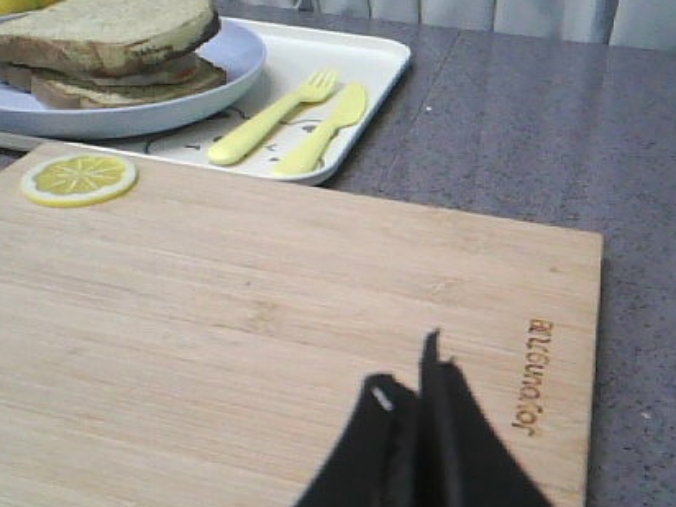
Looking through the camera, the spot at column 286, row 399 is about 32 cm away.
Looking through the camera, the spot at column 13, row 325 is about 36 cm away.
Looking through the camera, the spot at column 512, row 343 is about 34 cm away.
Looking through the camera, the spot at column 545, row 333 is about 35 cm away.
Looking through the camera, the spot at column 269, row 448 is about 30 cm away.
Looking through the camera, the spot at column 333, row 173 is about 49 cm away.
